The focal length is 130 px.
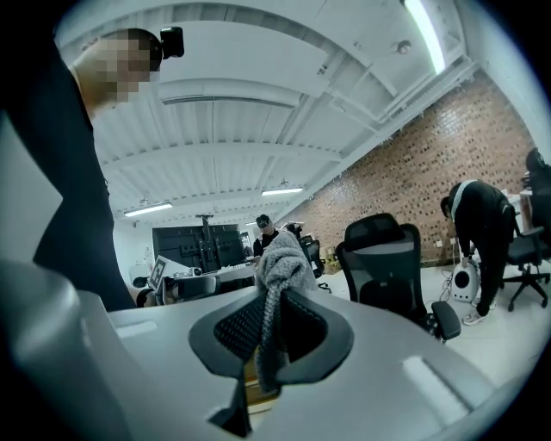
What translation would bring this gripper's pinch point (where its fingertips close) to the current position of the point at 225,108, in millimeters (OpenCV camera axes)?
(-636, -1476, 1178)

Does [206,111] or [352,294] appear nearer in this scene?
[352,294]

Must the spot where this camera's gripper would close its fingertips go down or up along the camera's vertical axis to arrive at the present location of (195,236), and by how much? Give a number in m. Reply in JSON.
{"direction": "down", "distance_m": 0.145}

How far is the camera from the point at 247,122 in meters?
1.600

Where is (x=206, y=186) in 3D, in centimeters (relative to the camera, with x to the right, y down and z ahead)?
(-167.3, -80.8, 281.5)

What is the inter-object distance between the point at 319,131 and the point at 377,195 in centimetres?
172.5

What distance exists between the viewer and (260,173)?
9.751ft

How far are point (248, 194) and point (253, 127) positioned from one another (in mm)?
2007

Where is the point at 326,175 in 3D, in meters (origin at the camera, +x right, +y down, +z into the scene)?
(1.375, -1.254, 3.369)

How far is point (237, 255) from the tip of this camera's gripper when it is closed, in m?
1.865

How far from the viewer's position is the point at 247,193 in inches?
139.52

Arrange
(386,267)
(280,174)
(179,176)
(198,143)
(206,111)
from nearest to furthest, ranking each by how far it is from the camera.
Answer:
1. (386,267)
2. (206,111)
3. (198,143)
4. (179,176)
5. (280,174)

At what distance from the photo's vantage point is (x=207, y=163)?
216.1cm

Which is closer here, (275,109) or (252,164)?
(275,109)

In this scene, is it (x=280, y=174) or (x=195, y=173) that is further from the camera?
(x=280, y=174)

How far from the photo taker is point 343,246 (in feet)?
2.666

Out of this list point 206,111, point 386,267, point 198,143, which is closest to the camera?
point 386,267

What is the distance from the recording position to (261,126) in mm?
1725

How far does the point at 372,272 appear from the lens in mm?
642

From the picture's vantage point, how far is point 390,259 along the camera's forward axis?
1.894 ft

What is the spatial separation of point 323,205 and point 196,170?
332.4 cm

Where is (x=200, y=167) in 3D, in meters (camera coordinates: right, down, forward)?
(-1.468, -1.017, 2.187)

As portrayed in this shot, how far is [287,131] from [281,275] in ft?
7.876

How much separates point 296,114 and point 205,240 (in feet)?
7.210

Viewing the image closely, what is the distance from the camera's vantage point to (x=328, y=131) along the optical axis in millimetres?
2109

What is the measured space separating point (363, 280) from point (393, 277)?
17.4 centimetres

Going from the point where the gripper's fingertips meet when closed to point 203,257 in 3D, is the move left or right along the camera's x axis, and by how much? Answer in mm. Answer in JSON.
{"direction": "left", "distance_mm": 855}
